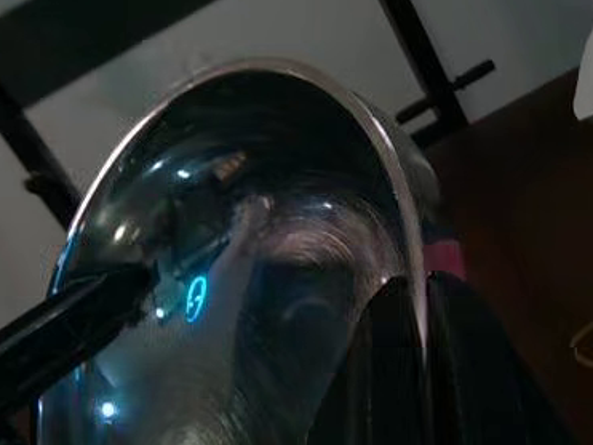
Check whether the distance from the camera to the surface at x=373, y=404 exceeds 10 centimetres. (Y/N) N.
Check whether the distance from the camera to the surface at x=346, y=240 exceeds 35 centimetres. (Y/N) N.
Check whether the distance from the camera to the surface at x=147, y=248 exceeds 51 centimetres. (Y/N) N.
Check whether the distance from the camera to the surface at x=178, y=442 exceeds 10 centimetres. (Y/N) Y.
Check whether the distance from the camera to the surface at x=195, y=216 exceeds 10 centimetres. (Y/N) Y.
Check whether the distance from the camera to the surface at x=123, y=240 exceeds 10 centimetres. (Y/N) Y.
